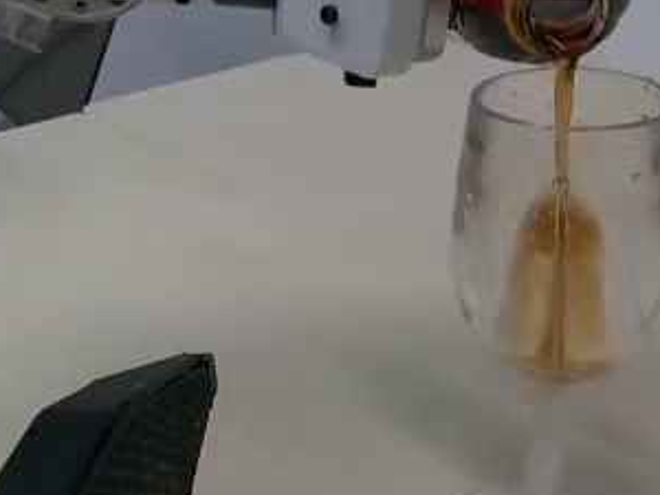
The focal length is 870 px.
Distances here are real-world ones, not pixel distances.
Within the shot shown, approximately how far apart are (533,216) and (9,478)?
19.2 centimetres

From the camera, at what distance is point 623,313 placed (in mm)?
253

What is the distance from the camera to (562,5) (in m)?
0.244

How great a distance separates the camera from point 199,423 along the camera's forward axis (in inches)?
3.91

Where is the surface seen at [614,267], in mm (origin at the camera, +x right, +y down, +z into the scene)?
(83, 6, 245)

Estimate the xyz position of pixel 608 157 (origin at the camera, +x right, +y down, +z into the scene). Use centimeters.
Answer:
(7.5, -2.4, 23.0)

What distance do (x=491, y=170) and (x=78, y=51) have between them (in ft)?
2.605

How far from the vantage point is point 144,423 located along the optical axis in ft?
0.267

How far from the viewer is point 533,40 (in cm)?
24.9

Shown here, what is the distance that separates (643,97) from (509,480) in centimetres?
17.6

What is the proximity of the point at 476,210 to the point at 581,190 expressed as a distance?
3.3 centimetres

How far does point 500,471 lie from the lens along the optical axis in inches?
14.01

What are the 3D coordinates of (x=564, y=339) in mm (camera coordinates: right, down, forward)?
(71, 28, 256)

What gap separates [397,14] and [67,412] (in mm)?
181

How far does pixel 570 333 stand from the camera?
0.254 metres

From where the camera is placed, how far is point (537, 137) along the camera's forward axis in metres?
0.231

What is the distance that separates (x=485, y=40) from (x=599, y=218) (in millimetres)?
66

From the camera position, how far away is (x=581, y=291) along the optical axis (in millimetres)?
248
